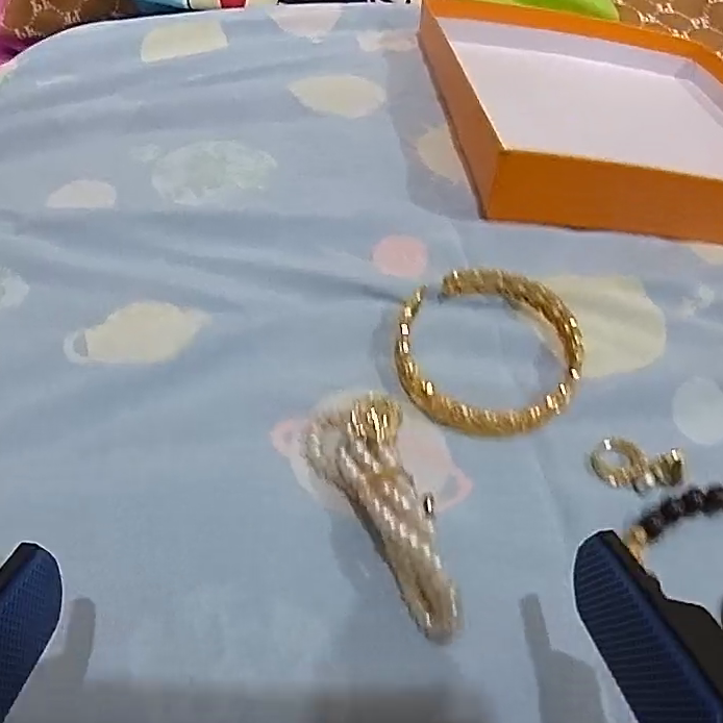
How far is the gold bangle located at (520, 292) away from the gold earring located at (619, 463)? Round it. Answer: About 7cm.
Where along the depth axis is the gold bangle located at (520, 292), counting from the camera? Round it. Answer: About 20cm.
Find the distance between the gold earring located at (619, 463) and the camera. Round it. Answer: About 16cm.
